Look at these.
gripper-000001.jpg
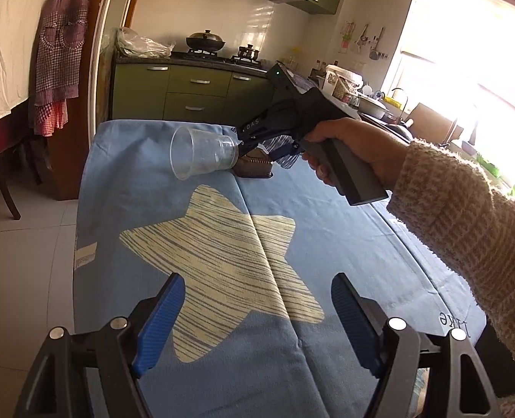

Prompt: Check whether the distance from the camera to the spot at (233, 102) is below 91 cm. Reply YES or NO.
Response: NO.

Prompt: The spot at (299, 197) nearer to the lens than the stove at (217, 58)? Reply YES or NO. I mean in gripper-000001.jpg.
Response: YES.

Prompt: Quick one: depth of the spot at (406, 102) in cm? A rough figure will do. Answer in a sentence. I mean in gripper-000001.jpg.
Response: I'd say 129 cm.

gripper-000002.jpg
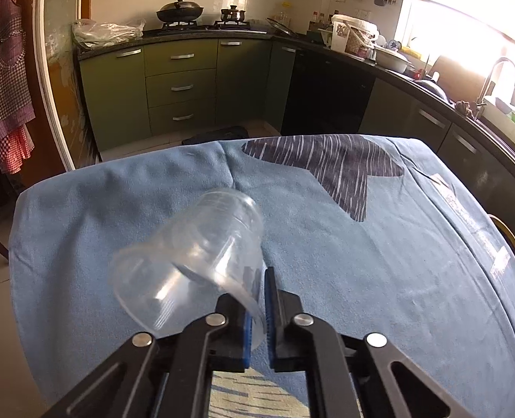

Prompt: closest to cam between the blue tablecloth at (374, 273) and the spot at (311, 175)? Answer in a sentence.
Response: The closer one is the blue tablecloth at (374, 273).

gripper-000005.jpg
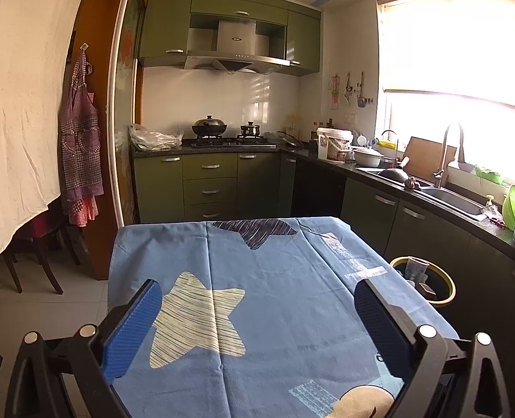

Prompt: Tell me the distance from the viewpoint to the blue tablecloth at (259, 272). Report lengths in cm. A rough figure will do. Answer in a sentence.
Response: It's about 48 cm away.

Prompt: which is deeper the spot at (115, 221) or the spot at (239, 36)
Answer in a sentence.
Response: The spot at (239, 36) is the farther one.

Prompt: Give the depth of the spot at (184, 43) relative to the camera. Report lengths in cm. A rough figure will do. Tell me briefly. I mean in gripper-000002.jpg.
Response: 110 cm.

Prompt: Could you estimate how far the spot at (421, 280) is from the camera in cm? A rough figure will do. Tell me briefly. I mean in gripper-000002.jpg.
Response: Close to 18 cm.

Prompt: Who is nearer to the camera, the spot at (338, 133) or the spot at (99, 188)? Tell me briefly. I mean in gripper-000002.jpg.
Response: Closer: the spot at (99, 188)

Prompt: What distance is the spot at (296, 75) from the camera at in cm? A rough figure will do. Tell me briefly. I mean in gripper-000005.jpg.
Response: Roughly 233 cm from the viewpoint.

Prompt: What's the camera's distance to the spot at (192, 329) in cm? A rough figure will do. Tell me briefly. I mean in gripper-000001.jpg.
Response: Around 16 cm.

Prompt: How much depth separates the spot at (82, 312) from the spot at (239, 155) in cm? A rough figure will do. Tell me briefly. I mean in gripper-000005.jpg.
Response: 91 cm.

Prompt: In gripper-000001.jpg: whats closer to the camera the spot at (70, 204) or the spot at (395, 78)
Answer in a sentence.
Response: The spot at (70, 204) is in front.

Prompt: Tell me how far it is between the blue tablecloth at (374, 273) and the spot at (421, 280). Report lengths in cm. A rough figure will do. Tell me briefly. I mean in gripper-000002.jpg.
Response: 6 cm or so.

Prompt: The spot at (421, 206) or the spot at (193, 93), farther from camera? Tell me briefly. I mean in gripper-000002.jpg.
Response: Farther: the spot at (193, 93)

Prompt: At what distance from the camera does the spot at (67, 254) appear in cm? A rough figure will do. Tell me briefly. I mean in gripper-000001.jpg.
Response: About 83 cm from the camera.

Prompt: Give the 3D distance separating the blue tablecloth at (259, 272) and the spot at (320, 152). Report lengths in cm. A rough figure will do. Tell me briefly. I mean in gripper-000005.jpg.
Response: Around 125 cm.

